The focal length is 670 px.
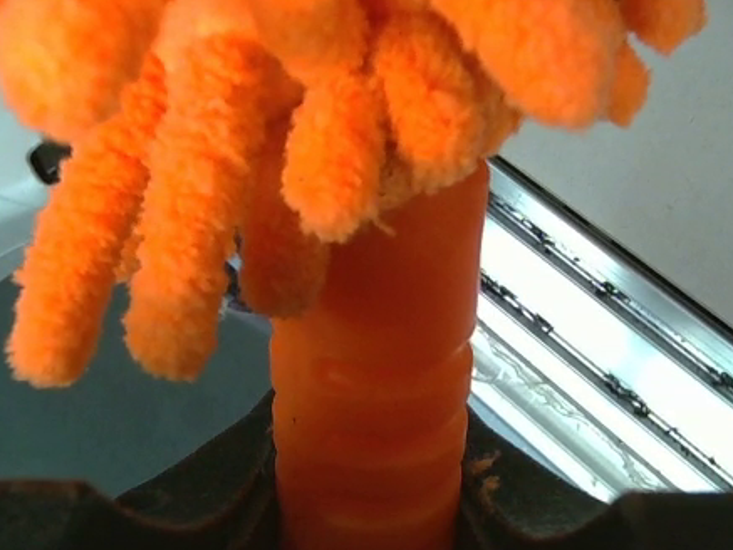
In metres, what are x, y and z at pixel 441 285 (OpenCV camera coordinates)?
(0.008, 0.001, 0.073)

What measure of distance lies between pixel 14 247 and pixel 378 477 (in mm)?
205

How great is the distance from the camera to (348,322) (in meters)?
0.072

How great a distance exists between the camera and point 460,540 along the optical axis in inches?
3.22

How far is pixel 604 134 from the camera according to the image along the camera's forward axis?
0.274 metres

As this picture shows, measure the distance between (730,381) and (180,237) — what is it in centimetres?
26.1

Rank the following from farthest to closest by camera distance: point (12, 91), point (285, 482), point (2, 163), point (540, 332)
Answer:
point (540, 332) > point (2, 163) > point (285, 482) > point (12, 91)

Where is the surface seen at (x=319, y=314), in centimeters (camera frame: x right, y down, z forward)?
(-0.5, 0.4, 7.3)

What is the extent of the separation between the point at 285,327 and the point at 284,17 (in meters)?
0.036

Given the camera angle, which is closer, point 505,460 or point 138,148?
point 138,148

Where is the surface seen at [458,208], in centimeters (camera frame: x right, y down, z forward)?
(1.0, -0.7, 7.0)

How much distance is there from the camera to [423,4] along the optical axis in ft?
0.182

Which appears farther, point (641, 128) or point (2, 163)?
point (641, 128)

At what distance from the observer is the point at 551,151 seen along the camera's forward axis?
0.284 meters

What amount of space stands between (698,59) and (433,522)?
0.788ft

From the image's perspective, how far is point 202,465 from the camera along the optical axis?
3.45 inches

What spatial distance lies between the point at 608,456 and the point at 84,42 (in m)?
0.279

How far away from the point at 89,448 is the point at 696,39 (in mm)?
406

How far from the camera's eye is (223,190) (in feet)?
0.195

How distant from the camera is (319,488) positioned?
0.262 feet

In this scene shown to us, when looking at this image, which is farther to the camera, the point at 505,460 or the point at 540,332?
the point at 540,332

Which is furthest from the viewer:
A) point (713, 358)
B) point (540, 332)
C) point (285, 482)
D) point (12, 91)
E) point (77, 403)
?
point (77, 403)

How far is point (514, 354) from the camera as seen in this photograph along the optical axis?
29.6 centimetres
